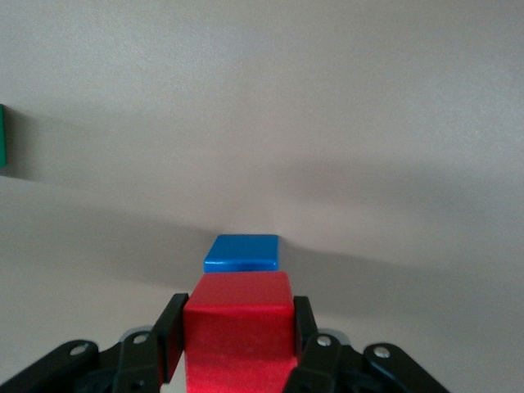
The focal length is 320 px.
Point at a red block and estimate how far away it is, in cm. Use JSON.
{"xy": [237, 322], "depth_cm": 13.8}
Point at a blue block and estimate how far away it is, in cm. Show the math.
Pixel: (241, 254)
Endpoints: (207, 253), (278, 253)
Size in the image = 278 - 207 = 71 px
True size ≈ 5.0 cm
Depth = focal length * true size / size in the image = 320 * 5.0 / 71 = 22.5 cm
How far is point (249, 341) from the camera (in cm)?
13.9
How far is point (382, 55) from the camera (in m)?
0.217
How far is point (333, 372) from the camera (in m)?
0.097
